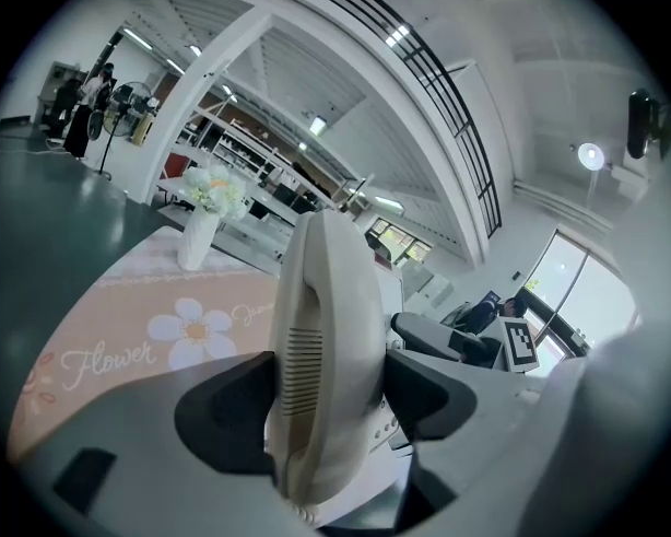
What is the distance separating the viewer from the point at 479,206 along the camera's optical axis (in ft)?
6.983

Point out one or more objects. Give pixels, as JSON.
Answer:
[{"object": "cloth", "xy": [148, 326]}]

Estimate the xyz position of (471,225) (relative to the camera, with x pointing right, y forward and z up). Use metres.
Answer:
(2.380, 2.395, 0.745)

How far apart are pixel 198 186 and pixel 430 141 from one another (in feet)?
7.532

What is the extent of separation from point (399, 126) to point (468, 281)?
330.7 cm

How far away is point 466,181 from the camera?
5.982 ft

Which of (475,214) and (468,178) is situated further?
(475,214)

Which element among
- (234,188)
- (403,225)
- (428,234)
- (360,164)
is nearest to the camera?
(234,188)

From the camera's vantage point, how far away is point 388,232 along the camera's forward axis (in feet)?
18.004

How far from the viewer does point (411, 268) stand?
3934 mm

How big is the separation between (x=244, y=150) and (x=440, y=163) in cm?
601.0

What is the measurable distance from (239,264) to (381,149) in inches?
124.62

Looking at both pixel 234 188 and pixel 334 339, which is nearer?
pixel 334 339

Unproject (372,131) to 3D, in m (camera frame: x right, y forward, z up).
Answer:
(0.615, 2.253, 2.258)

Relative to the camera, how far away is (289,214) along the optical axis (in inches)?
71.35

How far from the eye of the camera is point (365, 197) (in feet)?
16.773

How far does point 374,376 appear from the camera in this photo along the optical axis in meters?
0.076

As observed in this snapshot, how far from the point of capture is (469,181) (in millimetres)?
1841
